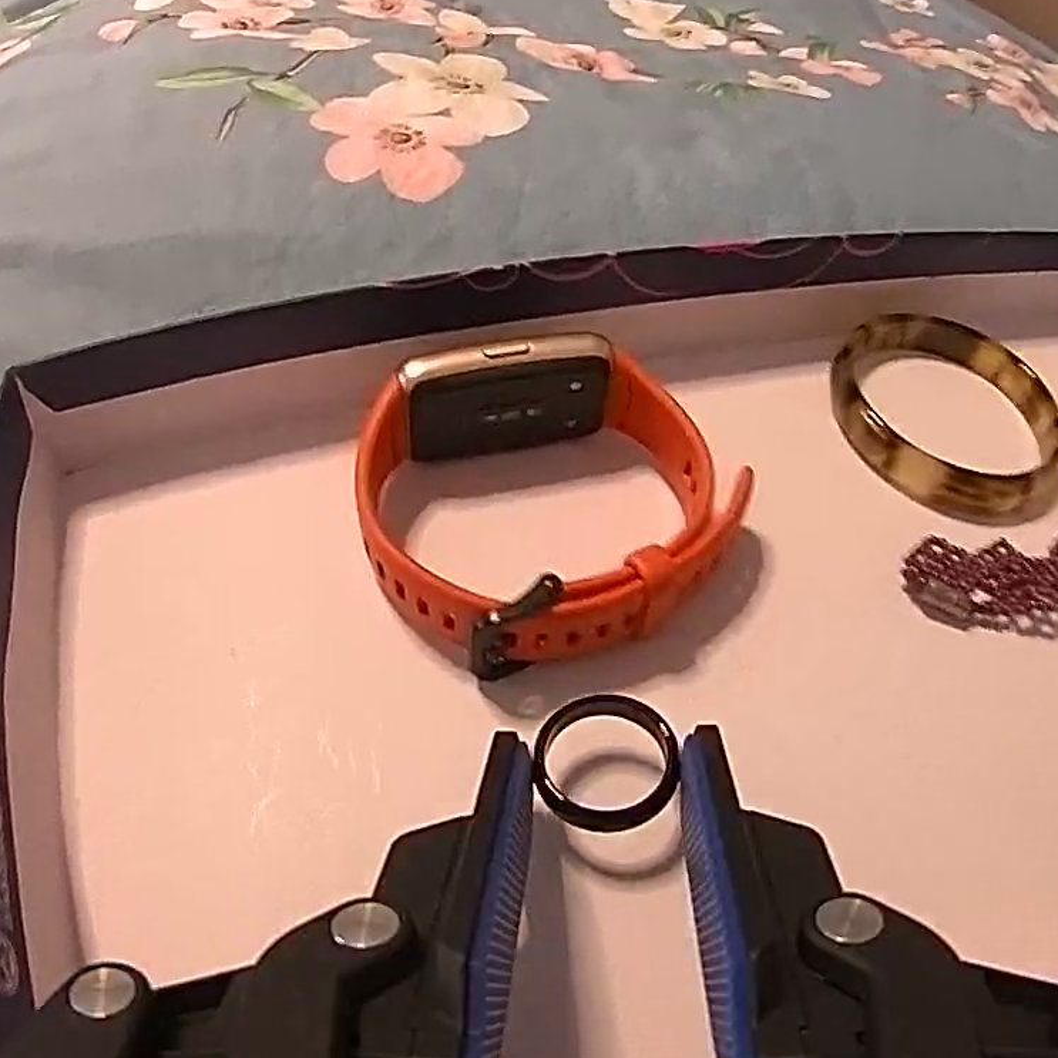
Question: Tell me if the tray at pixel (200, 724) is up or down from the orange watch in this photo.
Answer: Down

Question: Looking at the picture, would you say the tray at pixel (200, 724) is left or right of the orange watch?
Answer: Left

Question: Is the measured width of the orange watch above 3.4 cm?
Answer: Yes

